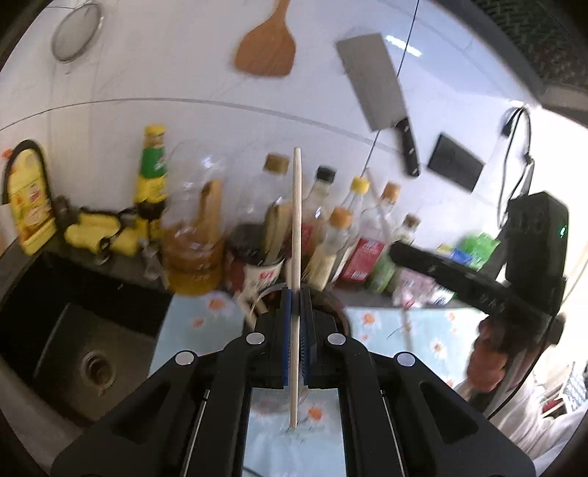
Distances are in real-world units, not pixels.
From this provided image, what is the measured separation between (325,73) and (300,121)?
0.330ft

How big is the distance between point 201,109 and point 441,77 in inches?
18.63

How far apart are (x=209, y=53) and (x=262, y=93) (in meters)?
0.127

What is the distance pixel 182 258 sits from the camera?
0.326 metres

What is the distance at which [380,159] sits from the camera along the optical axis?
39.9cm

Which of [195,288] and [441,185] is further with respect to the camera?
[441,185]

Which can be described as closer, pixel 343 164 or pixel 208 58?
pixel 208 58

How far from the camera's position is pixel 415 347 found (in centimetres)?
40.0

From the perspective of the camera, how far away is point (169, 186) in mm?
362

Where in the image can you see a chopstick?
[296,220]

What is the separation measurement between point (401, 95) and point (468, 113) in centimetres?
19.8

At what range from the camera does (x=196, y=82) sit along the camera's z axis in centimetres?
29.8

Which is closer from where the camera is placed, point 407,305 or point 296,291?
point 296,291

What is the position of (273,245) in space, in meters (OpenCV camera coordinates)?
(-0.029, 0.009, 0.335)

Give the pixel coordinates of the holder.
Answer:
[340,306]

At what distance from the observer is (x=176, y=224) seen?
12.62 inches

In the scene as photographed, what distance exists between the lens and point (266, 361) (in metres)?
0.070

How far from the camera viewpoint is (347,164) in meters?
0.405

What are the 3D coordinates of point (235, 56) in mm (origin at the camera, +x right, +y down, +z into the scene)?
(-96, -305, 278)
